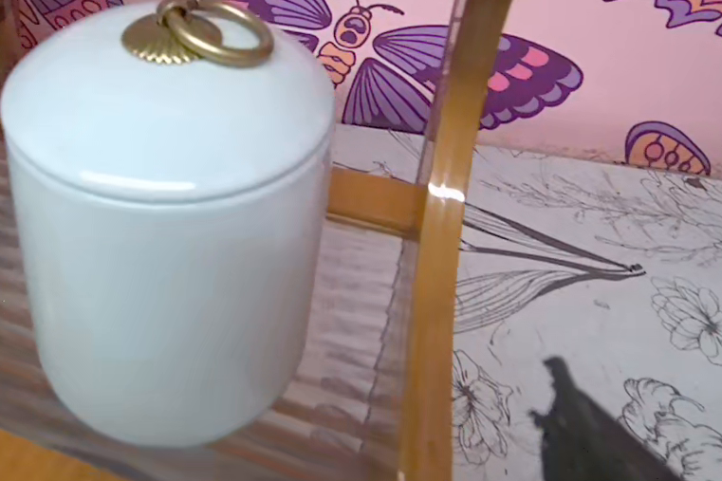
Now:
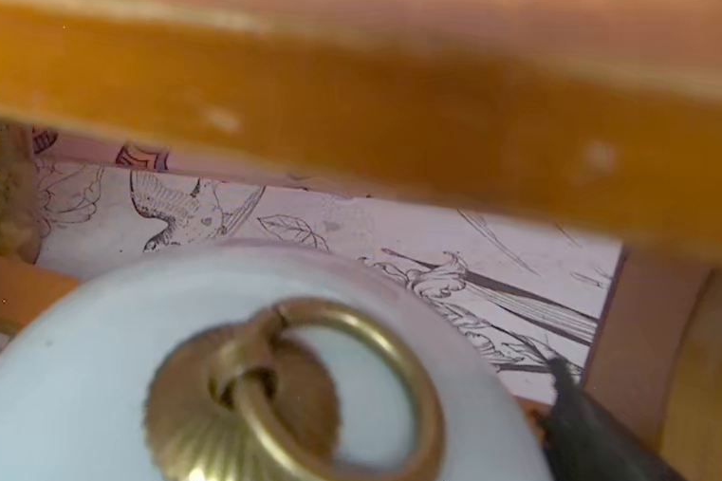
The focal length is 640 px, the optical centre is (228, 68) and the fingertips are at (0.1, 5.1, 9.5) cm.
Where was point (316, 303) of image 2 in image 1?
[210, 2]
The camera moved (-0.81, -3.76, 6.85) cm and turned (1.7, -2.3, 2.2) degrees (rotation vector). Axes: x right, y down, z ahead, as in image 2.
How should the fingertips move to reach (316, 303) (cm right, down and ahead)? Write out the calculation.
Same point in image 1: (210, 2)
Lens distortion: small, but non-square pixels can throw off triangulation
Depth ≈ 8.0 cm
Right of the camera ≈ 1.1 cm
Down from the camera ≈ 2.7 cm
From the fingertips = (right, down, depth) - fingertips = (1.1, 2.7, 8.0) - (0.1, 5.1, 9.5) = (1.0, -2.4, -1.5) cm
Would closing now pinch that exact spot? no
